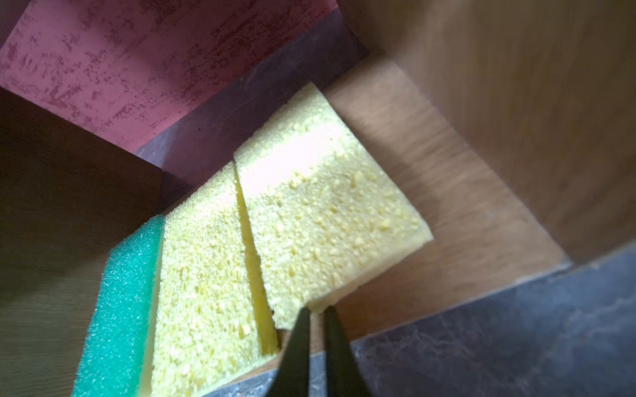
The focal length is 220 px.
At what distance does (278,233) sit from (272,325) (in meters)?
0.04

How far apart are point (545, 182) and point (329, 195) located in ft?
0.25

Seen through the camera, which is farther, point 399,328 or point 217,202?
point 217,202

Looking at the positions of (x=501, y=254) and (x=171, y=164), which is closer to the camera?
(x=501, y=254)

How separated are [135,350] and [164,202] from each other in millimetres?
180

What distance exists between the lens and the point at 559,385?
0.08 metres

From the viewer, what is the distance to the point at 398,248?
8.5 centimetres

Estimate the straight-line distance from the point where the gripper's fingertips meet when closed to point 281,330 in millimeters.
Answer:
20

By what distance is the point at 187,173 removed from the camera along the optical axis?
280 millimetres

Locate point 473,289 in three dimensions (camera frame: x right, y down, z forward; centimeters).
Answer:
(6.8, 3.8, 9.5)

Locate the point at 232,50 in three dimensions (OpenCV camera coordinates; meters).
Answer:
(-0.119, -0.194, 0.325)

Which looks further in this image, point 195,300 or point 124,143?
point 124,143

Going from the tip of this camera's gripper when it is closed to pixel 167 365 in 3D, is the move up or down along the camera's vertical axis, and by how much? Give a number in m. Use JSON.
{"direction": "down", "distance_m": 0.036}

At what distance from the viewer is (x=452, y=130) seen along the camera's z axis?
0.11 meters

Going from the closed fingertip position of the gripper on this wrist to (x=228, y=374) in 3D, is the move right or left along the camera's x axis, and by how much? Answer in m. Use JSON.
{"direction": "left", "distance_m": 0.038}

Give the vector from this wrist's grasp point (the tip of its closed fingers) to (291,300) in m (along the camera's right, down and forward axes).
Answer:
(-0.009, -0.006, 0.004)

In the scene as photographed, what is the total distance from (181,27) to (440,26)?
1.129 feet

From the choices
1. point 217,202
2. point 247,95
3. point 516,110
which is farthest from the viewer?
point 247,95

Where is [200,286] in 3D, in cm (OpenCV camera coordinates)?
(-6.6, 5.1, 13.1)

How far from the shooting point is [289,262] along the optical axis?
0.11m

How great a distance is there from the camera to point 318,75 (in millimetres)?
224

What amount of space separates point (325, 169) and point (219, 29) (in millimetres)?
301

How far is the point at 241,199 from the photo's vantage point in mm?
143

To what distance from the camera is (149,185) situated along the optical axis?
0.28m

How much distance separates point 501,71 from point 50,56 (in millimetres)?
512

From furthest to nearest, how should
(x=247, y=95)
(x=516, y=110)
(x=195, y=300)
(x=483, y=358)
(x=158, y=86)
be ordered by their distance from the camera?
(x=158, y=86), (x=247, y=95), (x=195, y=300), (x=483, y=358), (x=516, y=110)

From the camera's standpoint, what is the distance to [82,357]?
0.16 meters
